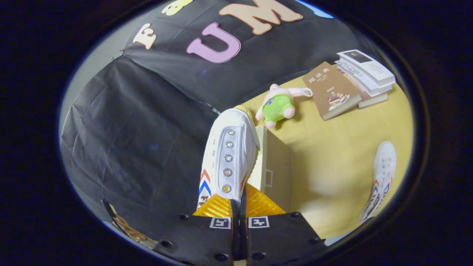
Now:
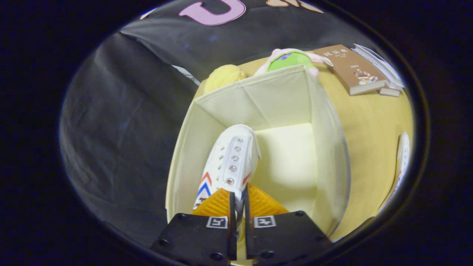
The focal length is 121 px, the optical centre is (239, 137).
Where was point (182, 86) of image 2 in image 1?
[209, 118]
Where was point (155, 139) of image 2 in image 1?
[192, 161]
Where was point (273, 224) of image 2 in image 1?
on the gripper
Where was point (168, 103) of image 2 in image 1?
[200, 134]
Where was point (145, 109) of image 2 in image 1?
[182, 139]
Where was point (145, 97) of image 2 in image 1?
[181, 130]
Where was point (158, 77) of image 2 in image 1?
[188, 112]
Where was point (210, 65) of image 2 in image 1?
[229, 100]
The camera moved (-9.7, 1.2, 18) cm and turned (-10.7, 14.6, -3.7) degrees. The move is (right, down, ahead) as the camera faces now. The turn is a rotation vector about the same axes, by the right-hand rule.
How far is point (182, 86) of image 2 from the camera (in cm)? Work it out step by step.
Same point in image 1: (209, 118)
Lens distortion: too large to triangulate
Depth by eye ~ 69.1 cm
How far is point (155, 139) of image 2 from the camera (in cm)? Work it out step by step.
Same point in image 1: (192, 161)
Lens distortion: too large to triangulate
Depth by eye ~ 51.1 cm
